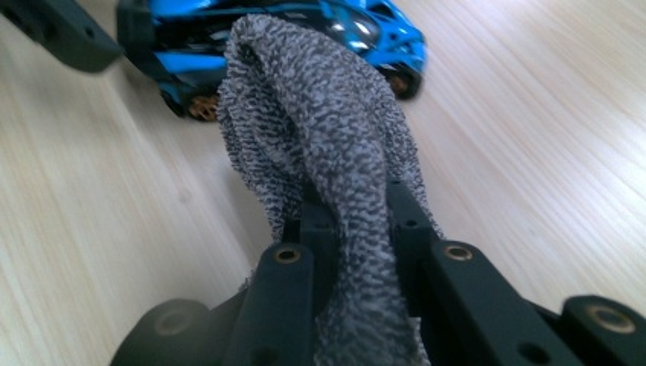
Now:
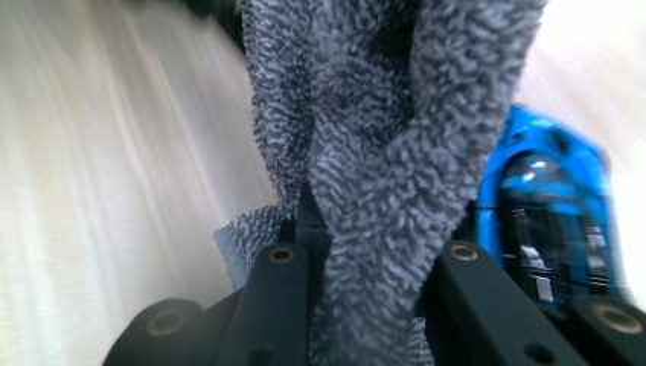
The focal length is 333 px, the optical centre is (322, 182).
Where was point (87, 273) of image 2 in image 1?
out of view
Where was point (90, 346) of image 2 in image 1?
out of view
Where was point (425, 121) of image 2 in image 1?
moved
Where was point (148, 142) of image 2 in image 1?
out of view
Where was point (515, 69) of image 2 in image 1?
moved
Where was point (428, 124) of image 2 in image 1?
moved
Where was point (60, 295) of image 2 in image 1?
out of view
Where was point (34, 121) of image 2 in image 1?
out of view
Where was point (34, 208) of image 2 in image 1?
out of view
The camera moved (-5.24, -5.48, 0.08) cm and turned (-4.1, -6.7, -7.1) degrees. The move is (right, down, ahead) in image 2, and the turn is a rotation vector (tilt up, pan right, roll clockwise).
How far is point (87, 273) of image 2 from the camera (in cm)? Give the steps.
Match in image 1: out of view, so can't triangulate
Depth ≈ 13.8 cm
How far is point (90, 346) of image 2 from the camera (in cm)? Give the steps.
Match in image 1: out of view, so can't triangulate
Depth ≈ 12.9 cm
